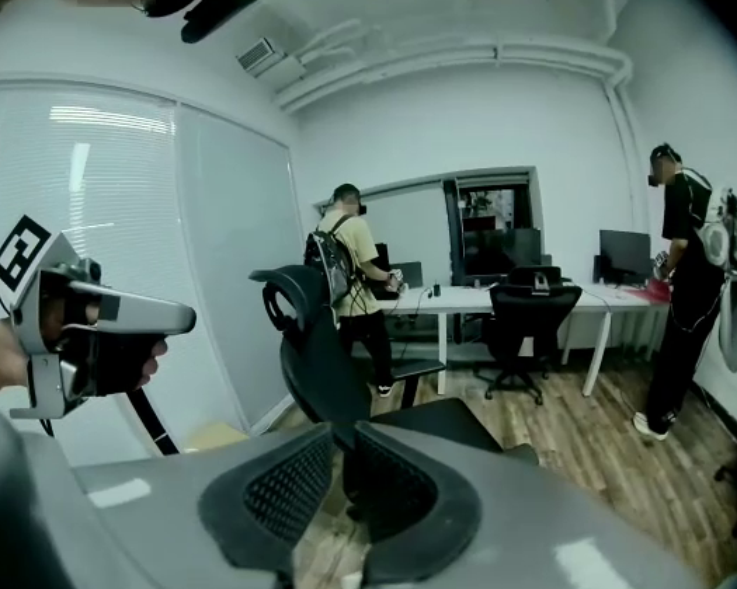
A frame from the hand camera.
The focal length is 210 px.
From the viewpoint of this photo, the white desk at (x=463, y=299) is 1.52 m away.
Between the spot at pixel (x=490, y=424) and the spot at pixel (x=278, y=408), the more distant from the lens is the spot at pixel (x=278, y=408).
Between the spot at pixel (x=506, y=299) and the spot at pixel (x=440, y=335), the one lying at greater depth is the spot at pixel (x=440, y=335).
Of the two, the spot at pixel (x=233, y=192) and the spot at pixel (x=441, y=174), the farther is the spot at pixel (x=441, y=174).
